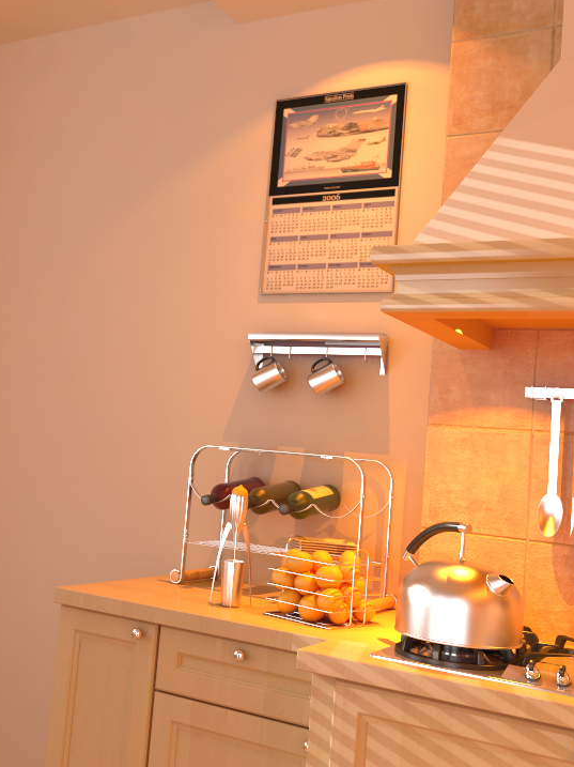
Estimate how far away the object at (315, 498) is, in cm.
249.8
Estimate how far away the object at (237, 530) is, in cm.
228.6
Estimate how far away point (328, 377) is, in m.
2.60
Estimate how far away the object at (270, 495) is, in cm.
255.9
